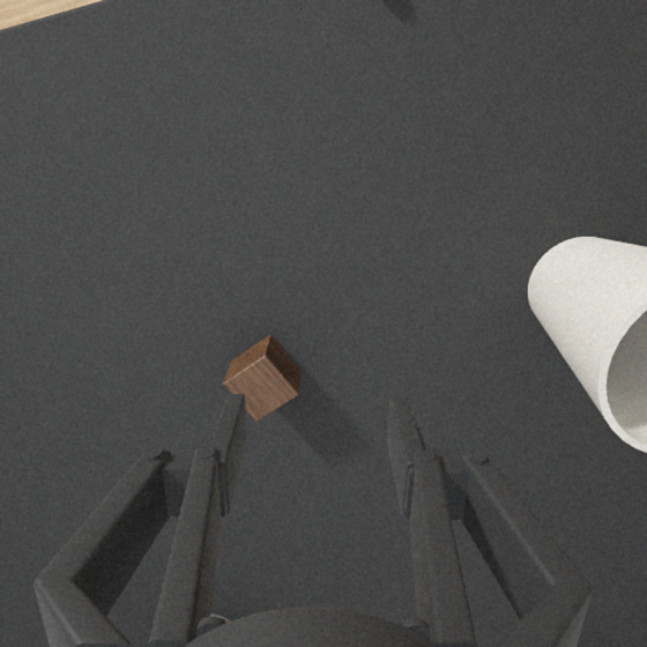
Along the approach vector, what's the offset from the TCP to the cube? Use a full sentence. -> The approach depth from the fingertips to the cube is about 9 cm.
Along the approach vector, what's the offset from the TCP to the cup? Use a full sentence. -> The approach depth from the fingertips to the cup is about 3 cm.
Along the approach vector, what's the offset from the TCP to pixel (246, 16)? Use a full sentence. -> The approach depth from the fingertips to pixel (246, 16) is about 12 cm.
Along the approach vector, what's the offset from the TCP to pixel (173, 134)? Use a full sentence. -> The approach depth from the fingertips to pixel (173, 134) is about 12 cm.
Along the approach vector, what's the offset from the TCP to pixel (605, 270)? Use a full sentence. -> The approach depth from the fingertips to pixel (605, 270) is about 5 cm.
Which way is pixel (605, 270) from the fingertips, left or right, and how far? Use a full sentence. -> The sideways correction needed to align the end effector with pixel (605, 270) is 12 cm to the right.
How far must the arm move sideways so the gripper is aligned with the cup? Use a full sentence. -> The horizontal offset in the image from the tool tip to the cup is 11 cm to the right.
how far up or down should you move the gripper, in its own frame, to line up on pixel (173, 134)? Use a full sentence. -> Seen from the wrist camera, pixel (173, 134) sits off the gripper axis vertically, at 9 cm up.
